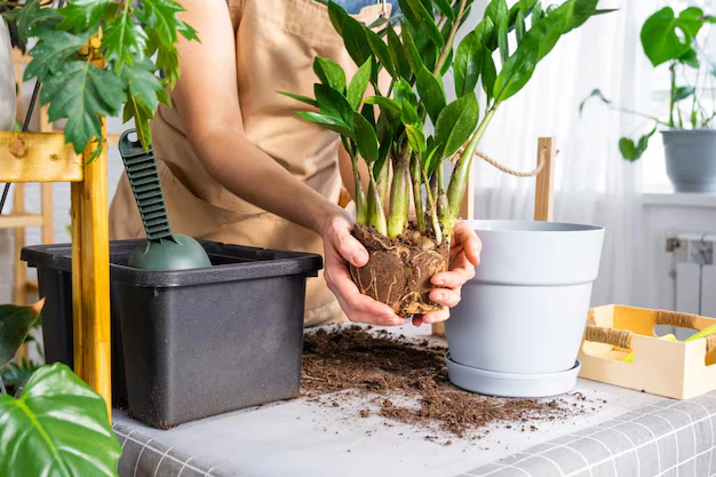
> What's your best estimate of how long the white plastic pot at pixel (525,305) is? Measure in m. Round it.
0.2
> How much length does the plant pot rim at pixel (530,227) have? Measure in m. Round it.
0.2
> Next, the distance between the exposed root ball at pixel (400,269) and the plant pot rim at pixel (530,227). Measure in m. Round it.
0.3
